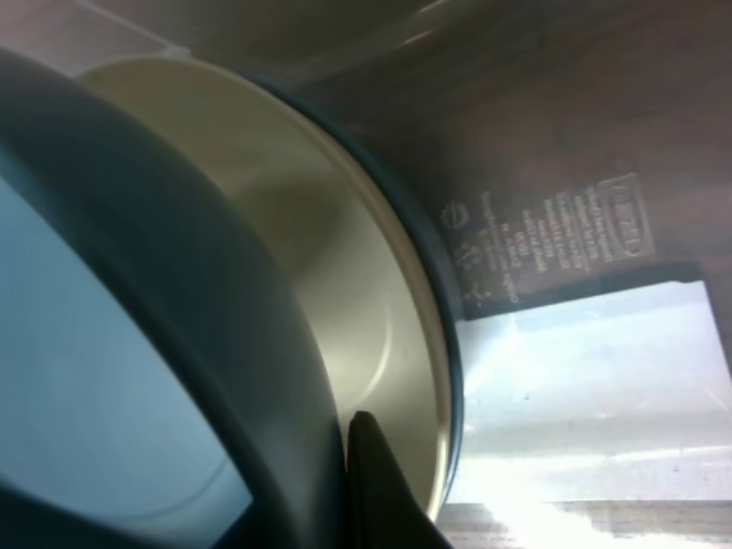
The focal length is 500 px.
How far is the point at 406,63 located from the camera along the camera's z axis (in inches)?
6.95

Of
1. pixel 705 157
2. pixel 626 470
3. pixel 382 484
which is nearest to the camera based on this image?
pixel 382 484

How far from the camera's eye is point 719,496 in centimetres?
16.4

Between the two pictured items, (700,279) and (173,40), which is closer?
(700,279)

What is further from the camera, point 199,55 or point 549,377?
point 199,55

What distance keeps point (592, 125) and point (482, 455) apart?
12.3cm

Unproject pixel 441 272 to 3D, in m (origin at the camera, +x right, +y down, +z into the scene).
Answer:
(0.028, -0.001, 0.186)

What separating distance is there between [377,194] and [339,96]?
41 millimetres

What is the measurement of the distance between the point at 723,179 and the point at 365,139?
11.3 cm

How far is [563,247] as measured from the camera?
0.551ft

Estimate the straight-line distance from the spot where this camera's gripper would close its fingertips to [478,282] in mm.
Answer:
103

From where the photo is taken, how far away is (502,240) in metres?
0.175

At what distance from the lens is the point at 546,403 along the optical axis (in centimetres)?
17.9

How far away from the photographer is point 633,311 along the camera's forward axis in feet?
0.535

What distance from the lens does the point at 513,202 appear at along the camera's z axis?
0.171m

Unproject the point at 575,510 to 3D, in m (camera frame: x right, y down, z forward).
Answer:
(0.075, 0.085, 0.183)

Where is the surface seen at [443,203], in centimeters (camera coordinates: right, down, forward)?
(2.7, -2.6, 18.0)

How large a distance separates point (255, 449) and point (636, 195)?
144 millimetres

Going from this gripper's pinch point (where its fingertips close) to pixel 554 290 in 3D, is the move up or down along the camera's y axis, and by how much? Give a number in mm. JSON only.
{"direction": "up", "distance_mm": 29}

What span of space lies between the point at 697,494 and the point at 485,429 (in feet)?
0.222

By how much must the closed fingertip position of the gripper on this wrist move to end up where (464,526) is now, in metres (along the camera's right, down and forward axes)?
(0.046, 0.068, 0.108)

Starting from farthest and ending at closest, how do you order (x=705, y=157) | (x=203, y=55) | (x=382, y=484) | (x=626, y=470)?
(x=203, y=55)
(x=626, y=470)
(x=705, y=157)
(x=382, y=484)

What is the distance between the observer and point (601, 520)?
0.590 feet

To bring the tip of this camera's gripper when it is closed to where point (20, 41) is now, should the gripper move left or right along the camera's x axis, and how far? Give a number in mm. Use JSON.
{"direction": "left", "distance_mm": 183}

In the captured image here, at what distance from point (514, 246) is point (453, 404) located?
2.52 inches

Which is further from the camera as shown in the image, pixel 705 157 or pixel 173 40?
pixel 173 40

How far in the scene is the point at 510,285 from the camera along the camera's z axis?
0.177 meters
